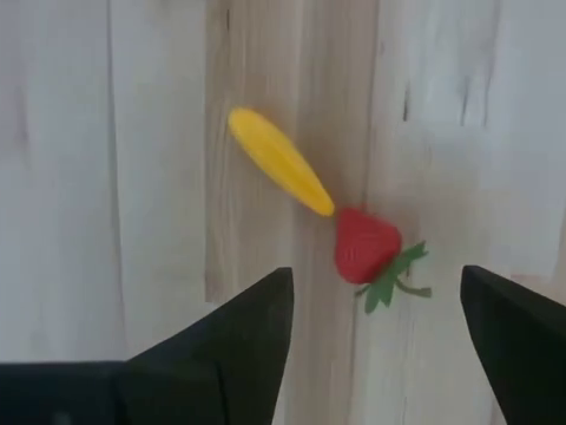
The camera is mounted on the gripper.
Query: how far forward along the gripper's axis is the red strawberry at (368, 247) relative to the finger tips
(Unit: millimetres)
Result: Still 53 mm.
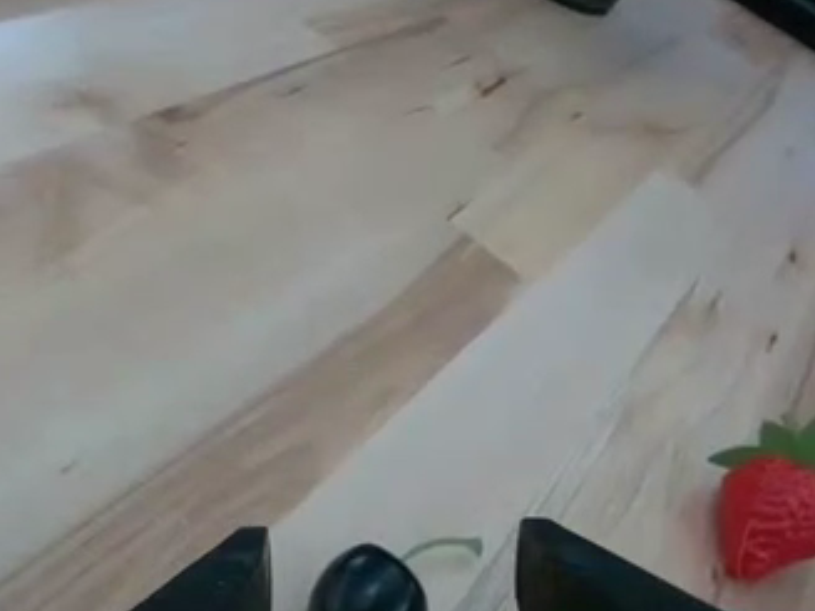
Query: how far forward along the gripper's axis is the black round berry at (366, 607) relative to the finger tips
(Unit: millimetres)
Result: Still 47 mm.
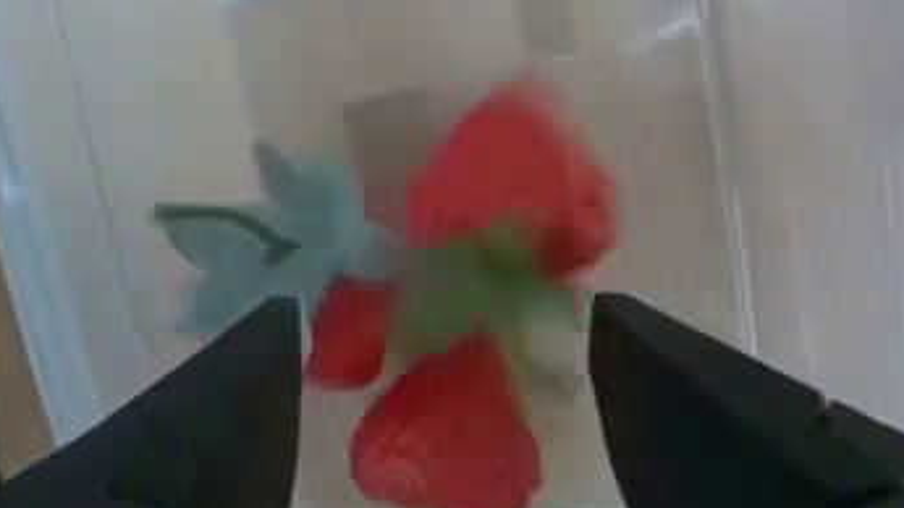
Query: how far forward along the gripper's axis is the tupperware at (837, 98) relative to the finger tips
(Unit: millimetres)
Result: Still 40 mm.
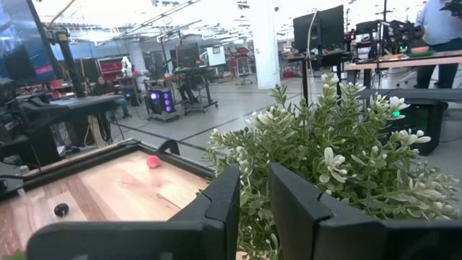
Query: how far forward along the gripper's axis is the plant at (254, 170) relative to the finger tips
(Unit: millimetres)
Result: Still 44 mm.
